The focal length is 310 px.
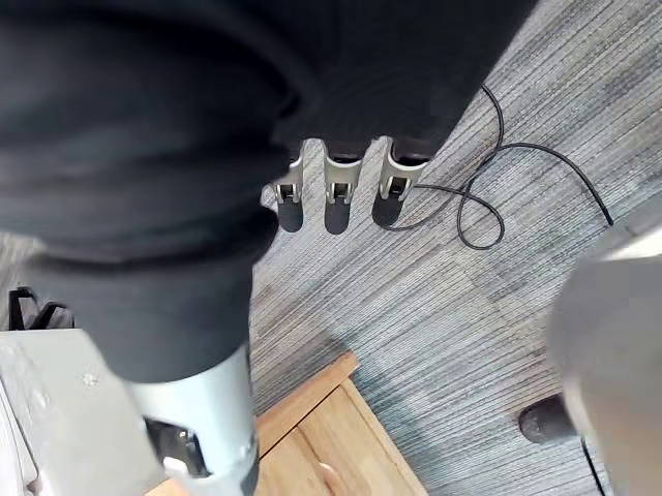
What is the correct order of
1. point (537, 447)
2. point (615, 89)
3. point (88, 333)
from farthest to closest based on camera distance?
1. point (537, 447)
2. point (615, 89)
3. point (88, 333)

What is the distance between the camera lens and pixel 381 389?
2.114 feet

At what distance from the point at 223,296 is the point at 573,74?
0.624m

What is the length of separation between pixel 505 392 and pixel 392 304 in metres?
0.243

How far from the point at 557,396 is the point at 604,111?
1.452 feet

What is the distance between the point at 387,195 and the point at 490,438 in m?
0.600

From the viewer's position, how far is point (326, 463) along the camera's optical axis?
0.441m

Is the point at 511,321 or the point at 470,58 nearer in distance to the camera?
the point at 470,58

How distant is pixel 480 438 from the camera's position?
22.50 inches

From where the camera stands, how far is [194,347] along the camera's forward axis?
0.058 m

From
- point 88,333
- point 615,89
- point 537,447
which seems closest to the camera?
point 88,333

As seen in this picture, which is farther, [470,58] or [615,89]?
[615,89]

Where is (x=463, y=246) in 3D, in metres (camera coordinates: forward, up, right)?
(0.550, 0.024, 0.246)

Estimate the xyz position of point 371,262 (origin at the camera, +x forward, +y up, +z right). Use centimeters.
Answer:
(63.1, -0.6, 9.7)

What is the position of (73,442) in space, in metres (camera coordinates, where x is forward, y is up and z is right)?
(0.653, -0.390, -0.534)

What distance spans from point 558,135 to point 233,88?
0.587 metres

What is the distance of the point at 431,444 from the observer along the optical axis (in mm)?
609

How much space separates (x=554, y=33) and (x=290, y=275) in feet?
2.053

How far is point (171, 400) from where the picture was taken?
2.38 inches

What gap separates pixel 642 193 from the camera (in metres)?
0.433

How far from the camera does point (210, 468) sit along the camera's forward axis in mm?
70

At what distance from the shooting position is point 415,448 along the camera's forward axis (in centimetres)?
62.5

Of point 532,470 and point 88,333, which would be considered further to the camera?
point 532,470
